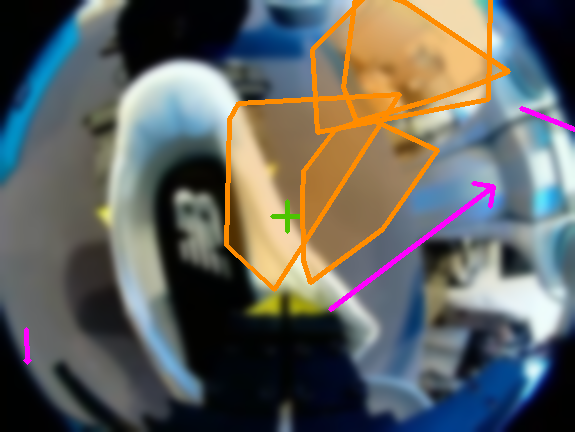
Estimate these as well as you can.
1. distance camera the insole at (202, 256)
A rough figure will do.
10cm
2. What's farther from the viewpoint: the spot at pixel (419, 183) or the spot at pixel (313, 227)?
The spot at pixel (419, 183)
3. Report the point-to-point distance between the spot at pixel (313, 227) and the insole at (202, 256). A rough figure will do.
12cm
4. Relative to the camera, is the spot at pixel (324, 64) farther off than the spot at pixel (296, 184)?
Yes
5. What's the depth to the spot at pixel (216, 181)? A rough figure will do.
11cm
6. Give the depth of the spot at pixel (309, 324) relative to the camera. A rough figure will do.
8cm
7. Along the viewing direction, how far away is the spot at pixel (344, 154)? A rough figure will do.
23cm
